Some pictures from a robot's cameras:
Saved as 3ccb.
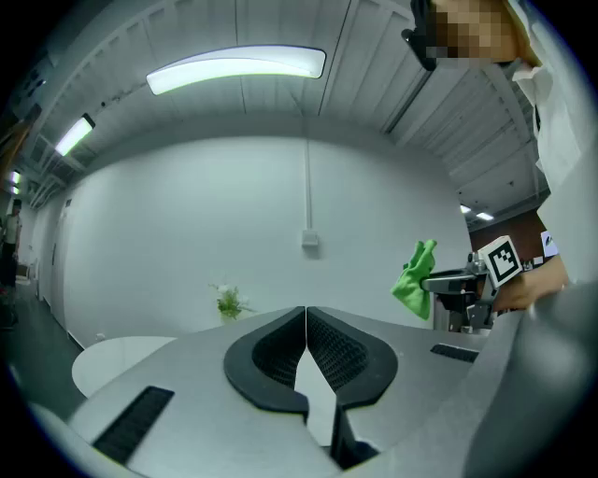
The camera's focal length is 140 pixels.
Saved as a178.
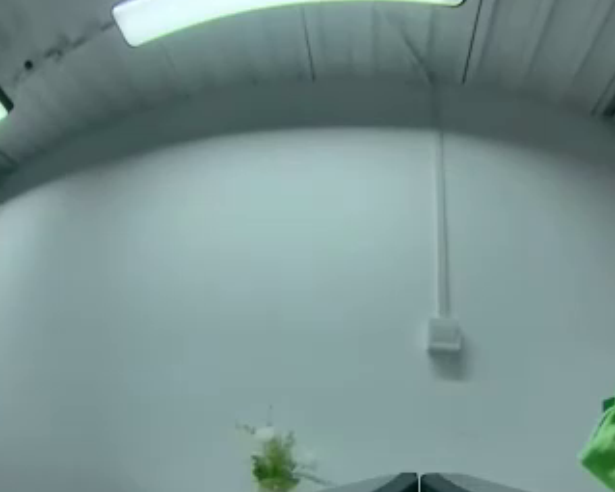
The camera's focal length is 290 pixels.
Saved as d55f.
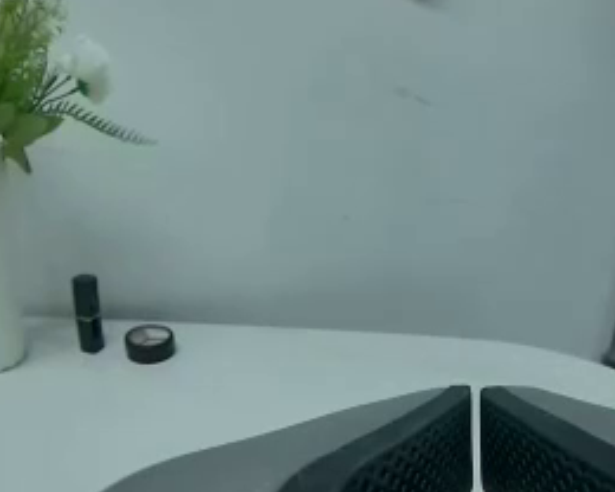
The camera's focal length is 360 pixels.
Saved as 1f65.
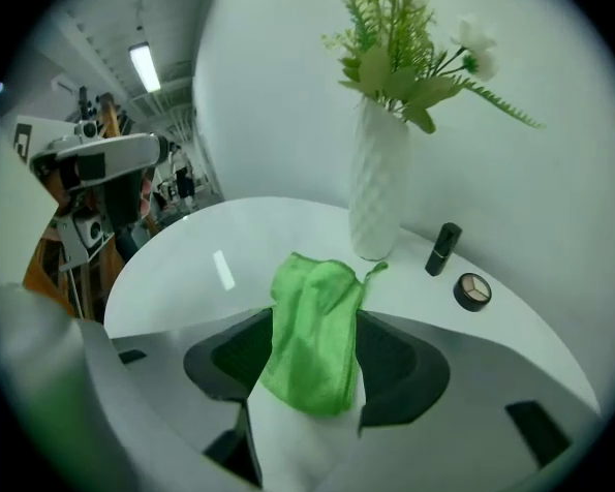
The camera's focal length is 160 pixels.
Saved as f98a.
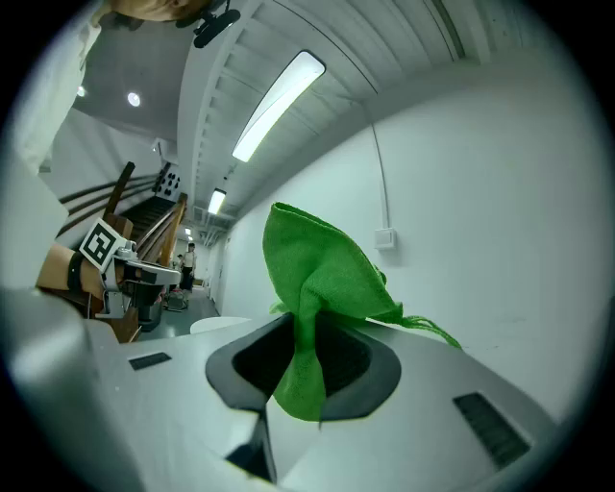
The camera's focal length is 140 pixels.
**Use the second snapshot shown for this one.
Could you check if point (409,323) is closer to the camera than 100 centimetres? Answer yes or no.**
Yes

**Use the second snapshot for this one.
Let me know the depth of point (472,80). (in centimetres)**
It's roughly 122.9 centimetres from the lens.

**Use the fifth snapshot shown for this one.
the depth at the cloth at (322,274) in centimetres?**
9.8 centimetres or so.

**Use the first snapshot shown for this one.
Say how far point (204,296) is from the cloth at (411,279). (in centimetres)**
Roughly 90.9 centimetres.

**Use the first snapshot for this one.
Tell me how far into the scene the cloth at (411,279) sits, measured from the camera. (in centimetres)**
Roughly 25.8 centimetres from the viewpoint.

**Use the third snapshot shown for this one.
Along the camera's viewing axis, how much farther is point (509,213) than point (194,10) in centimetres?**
by 21.1 centimetres

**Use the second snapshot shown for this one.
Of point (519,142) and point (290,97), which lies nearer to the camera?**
Point (519,142) is the nearer one.

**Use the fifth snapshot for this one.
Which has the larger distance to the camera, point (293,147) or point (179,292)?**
Looks like point (179,292).

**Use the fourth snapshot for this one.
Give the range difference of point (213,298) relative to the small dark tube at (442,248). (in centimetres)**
Point (213,298) sits 5.7 centimetres further back.

